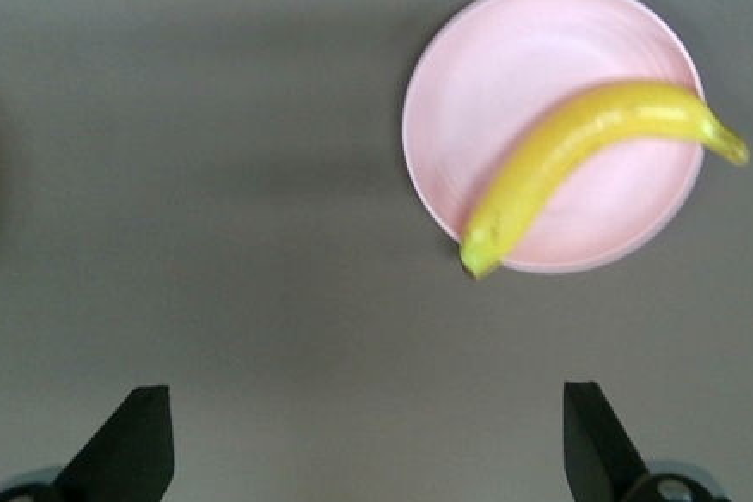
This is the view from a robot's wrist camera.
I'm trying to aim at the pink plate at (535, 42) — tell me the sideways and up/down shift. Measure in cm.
9.6 centimetres to the right / 10.0 centimetres up
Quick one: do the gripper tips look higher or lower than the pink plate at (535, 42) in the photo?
lower
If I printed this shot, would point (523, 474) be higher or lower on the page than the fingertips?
lower
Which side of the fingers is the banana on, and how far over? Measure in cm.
14.2 centimetres to the right
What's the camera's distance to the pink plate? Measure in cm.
44.2 centimetres
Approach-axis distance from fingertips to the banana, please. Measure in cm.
25.5 centimetres
